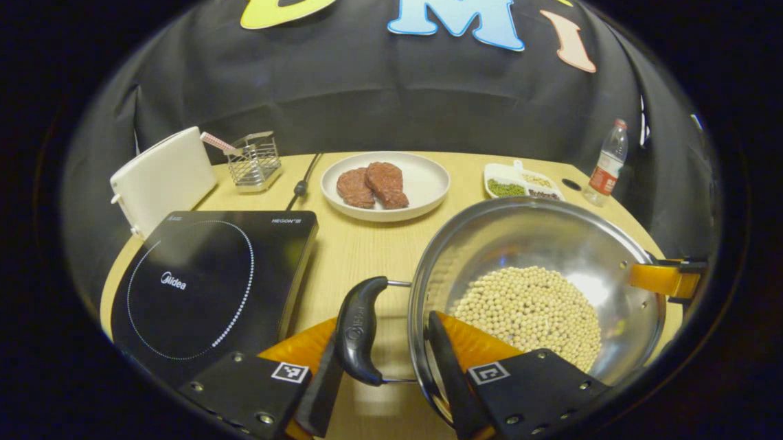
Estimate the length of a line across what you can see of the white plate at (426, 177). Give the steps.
Real size: about 21.2 cm
Edges: (321, 187), (448, 187)
Apparent size = 448 - 321 = 127 px
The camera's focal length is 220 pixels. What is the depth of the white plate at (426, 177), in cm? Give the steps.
Depth = focal length * real size / apparent size = 220 * 21.2 / 127 = 36.7 cm
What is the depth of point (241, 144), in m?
0.37
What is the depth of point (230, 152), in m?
0.33
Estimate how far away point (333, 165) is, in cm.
38.9
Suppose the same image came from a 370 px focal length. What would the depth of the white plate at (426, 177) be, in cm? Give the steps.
Depth = focal length * real size / apparent size = 370 * 21.2 / 127 = 61.8 cm
